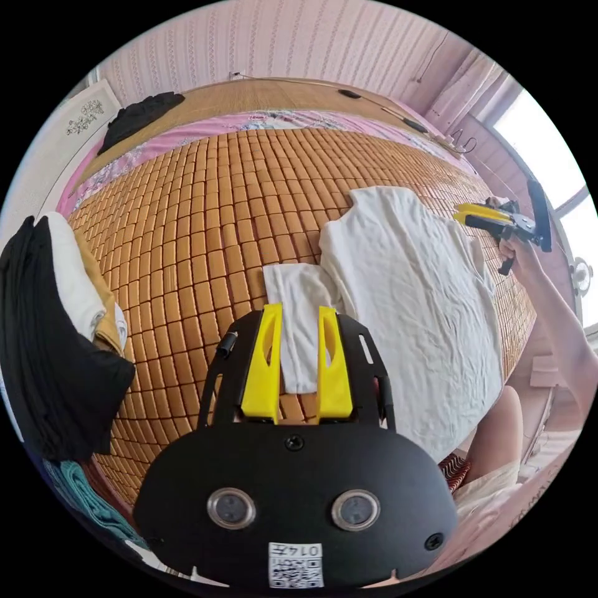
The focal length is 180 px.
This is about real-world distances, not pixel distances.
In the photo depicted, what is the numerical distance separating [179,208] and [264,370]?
279mm

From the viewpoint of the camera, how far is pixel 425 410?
0.20 m

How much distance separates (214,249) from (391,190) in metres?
0.35

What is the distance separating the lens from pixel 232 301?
19.5 cm

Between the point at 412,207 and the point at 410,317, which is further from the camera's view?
the point at 412,207

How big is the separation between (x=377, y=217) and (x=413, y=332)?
19.6 cm

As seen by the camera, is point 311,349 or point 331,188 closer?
point 311,349

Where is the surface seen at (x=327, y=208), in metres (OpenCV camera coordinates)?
(0.041, -0.149, 0.247)

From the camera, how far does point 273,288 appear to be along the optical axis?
20.2 centimetres

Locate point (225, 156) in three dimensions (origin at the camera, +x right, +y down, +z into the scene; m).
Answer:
(-0.146, -0.287, 0.246)

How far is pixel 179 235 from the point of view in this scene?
19.8 cm

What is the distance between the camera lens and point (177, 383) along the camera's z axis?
6.47 inches

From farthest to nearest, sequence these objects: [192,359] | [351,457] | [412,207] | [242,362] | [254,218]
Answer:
1. [412,207]
2. [254,218]
3. [192,359]
4. [242,362]
5. [351,457]

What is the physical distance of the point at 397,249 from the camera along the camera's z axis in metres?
0.25

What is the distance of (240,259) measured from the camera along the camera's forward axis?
0.672 feet

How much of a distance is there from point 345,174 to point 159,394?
45.7 centimetres

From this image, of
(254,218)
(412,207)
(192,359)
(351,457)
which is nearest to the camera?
(351,457)

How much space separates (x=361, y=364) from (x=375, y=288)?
17.5 cm

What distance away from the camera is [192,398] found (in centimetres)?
16.3

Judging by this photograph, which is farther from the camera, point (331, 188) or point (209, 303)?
point (331, 188)

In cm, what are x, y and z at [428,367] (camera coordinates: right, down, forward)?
(19.3, 9.4, 21.5)

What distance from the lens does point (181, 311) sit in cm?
18.2

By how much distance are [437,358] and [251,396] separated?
0.29 metres
